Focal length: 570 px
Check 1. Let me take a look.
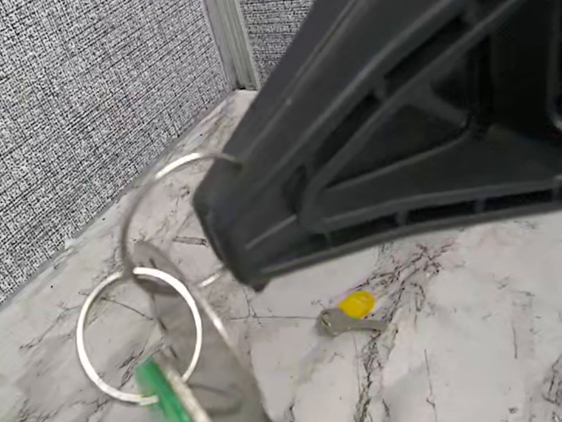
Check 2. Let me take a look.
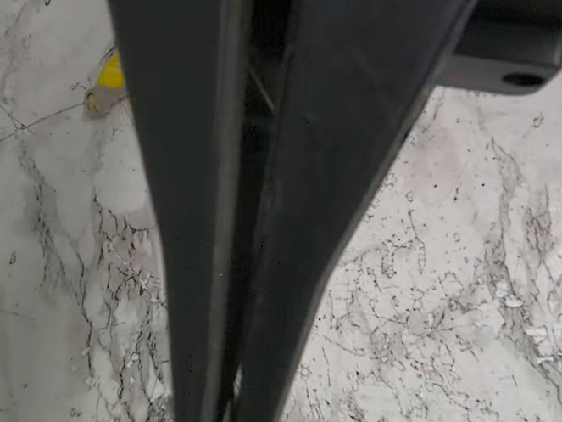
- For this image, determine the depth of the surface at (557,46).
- about 111 millimeters
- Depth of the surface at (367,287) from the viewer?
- about 364 millimeters
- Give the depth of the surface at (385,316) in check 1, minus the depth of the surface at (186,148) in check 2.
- 379 millimeters
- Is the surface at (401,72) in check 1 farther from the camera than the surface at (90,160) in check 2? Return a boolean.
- false
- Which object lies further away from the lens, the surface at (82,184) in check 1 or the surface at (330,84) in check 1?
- the surface at (82,184) in check 1
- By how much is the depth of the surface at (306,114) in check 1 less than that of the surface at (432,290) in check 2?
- 274 millimeters
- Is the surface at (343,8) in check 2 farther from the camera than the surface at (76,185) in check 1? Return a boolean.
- false
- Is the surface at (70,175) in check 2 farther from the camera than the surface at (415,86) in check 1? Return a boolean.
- true
